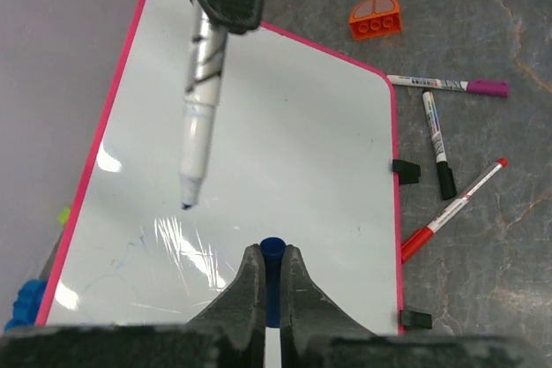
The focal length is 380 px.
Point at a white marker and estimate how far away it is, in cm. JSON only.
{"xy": [208, 34], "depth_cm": 9.7}
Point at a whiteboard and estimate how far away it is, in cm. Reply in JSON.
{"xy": [299, 187], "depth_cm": 34.3}
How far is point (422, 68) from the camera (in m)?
0.462
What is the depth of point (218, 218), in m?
0.303
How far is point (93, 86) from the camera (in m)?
0.625
